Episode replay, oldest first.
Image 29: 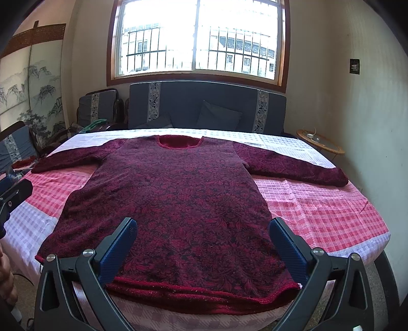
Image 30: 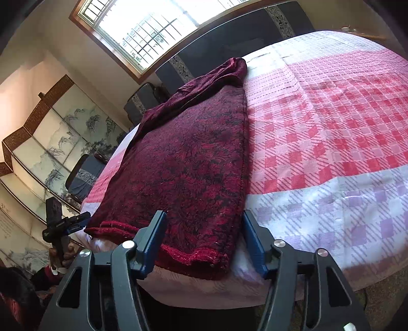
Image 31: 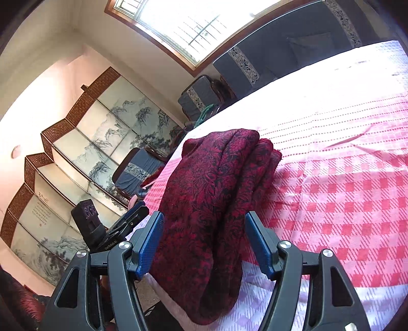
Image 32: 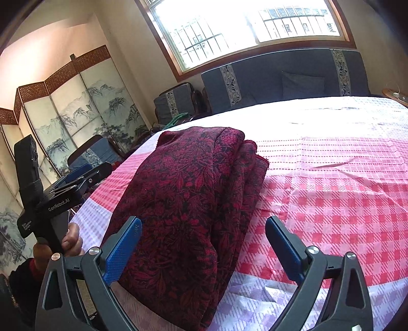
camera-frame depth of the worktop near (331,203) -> 0.15 m
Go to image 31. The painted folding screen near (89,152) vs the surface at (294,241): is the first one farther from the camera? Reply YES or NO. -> YES
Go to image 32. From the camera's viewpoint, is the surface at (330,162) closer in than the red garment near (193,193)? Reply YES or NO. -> NO
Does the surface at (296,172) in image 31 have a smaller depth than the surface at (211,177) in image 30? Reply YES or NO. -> NO
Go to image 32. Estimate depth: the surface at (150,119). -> 2.09 m
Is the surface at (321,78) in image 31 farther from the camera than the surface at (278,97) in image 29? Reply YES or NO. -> NO
